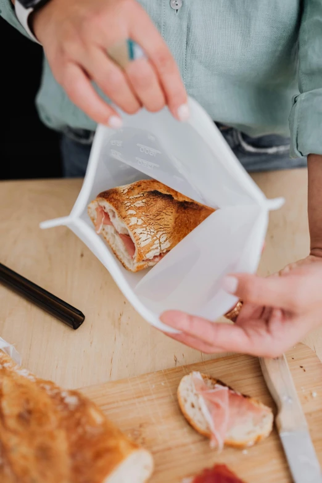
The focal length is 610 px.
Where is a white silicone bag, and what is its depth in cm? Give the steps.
Pixel: (192, 178)
Edge pixels: (139, 113), (220, 315)
Span in the image = sqrt((220 - 139)**2 + (315 - 113)**2) = 218 px
True span ~ 17.8 cm
Distance from the camera = focal length * true span / span in the image = 610 * 17.8 / 218 = 49.8 cm
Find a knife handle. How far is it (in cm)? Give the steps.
Pixel: (283, 394)
Edge pixels: (271, 359), (295, 429)
Span in the image = sqrt((295 - 271)**2 + (429 - 359)**2) = 74 px
True span ~ 6.0 cm
Distance from the camera = focal length * true span / span in the image = 610 * 6.0 / 74 = 49.5 cm
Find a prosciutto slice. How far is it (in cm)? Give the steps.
Pixel: (224, 409)
Edge pixels: (192, 379), (240, 425)
Span in the image = sqrt((240 - 192)**2 + (425 - 379)**2) = 66 px
True span ~ 5.3 cm
Distance from the camera = focal length * true span / span in the image = 610 * 5.3 / 66 = 49.0 cm
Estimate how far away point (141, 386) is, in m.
0.521
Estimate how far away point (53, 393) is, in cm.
48.8
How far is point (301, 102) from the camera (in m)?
0.558
